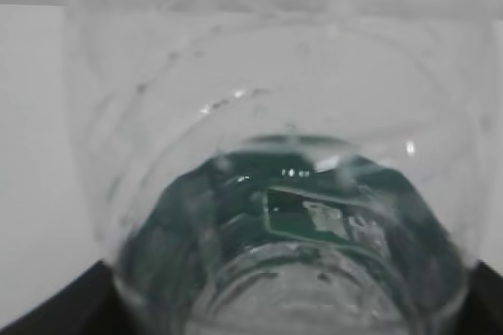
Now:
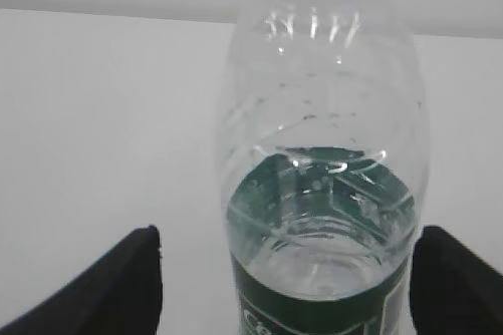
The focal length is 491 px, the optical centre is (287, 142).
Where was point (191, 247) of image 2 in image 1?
hidden
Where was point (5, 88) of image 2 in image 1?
out of view
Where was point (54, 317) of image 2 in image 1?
on the gripper
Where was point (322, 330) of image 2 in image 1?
out of view
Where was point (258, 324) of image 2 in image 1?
out of view
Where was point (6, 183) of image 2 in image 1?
out of view
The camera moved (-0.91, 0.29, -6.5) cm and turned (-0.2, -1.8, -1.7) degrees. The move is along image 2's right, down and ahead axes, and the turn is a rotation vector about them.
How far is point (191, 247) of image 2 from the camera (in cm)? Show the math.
Same point in image 1: hidden, so can't triangulate
Depth by eye ≈ 23.9 cm
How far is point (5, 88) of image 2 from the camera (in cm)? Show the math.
Same point in image 1: out of view, so can't triangulate
Depth by eye ≈ 35.9 cm
